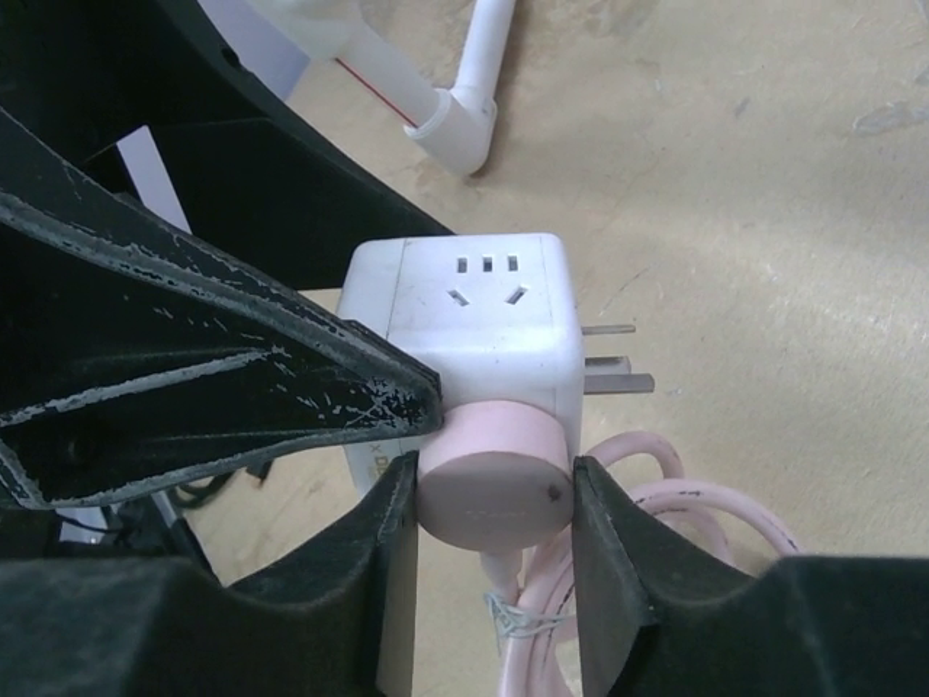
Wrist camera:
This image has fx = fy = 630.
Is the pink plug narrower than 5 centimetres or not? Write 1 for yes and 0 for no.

1

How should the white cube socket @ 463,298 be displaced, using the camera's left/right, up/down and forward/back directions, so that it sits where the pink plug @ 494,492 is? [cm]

Right by 0.7 centimetres / down by 4.2 centimetres / back by 1.6 centimetres.

